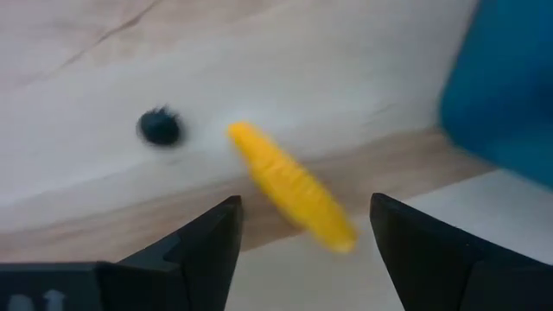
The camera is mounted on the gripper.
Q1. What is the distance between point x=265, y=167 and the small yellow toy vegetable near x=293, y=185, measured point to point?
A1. 1.2 centimetres

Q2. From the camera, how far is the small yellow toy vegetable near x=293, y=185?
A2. 10.2 centimetres

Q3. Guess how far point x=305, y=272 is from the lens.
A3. 11.4 centimetres

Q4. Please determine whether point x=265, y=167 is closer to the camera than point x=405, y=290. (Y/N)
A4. N

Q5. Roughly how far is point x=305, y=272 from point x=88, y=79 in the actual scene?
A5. 11.9 centimetres

